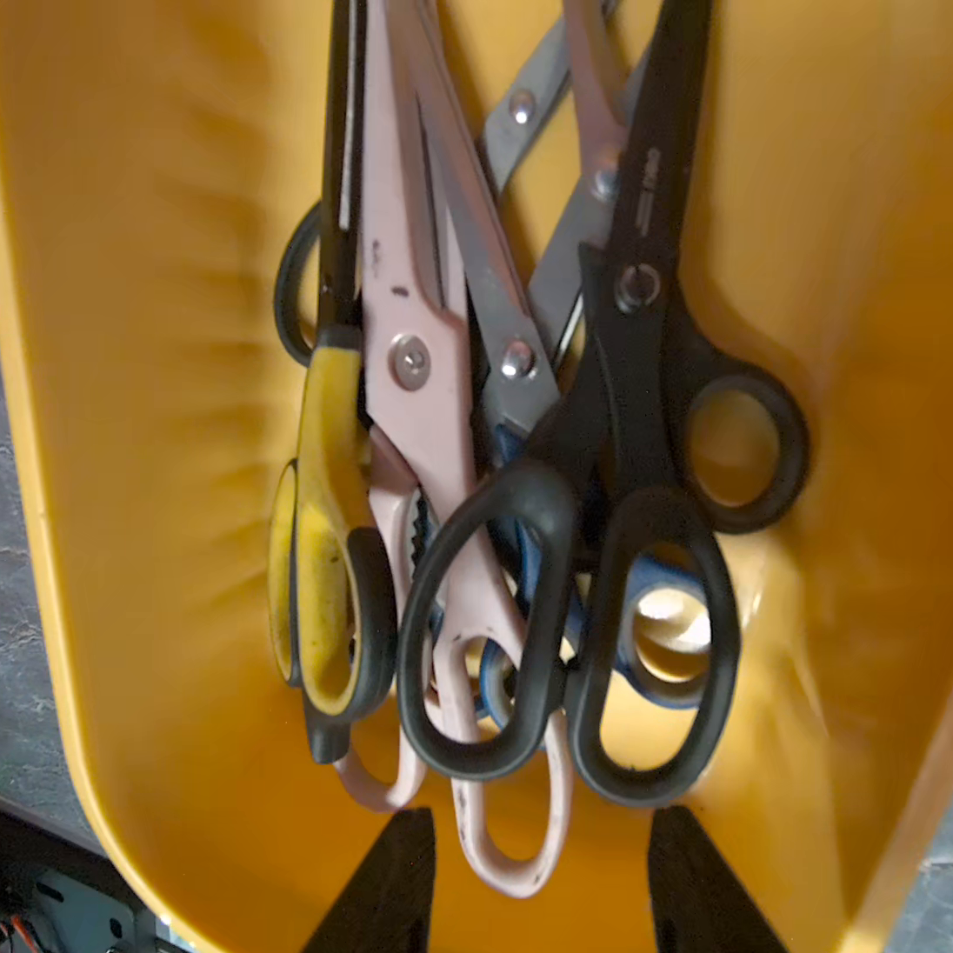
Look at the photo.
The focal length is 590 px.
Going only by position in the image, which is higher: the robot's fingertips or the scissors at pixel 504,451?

the scissors at pixel 504,451

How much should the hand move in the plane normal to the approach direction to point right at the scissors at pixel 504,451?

left 0.8 cm / up 3.9 cm

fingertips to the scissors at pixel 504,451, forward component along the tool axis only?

6.6 cm

